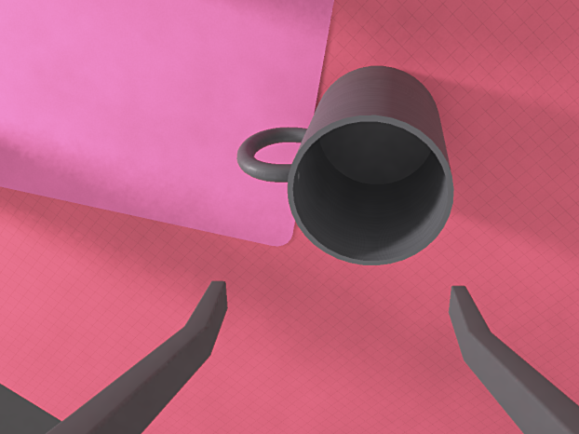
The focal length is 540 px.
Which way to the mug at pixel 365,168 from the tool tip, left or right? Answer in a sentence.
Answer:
To grasp the mug at pixel 365,168, the jaws have to slide right.
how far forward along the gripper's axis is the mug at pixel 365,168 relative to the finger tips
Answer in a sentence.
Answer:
Moving straight along its axis, the tool tip reaches the level of the mug at pixel 365,168 after 215 mm.
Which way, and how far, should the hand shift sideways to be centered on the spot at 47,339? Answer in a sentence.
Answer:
The left-right offset of the spot at 47,339 with respect to the end effector is 261 mm to the left.
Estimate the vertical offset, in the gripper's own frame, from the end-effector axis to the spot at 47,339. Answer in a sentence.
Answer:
Seen from the wrist camera, the spot at 47,339 sits off the gripper axis vertically, at 207 mm down.
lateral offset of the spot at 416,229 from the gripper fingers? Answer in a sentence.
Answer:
The side-to-side move that centers the gripper on the spot at 416,229 is 42 mm to the right.
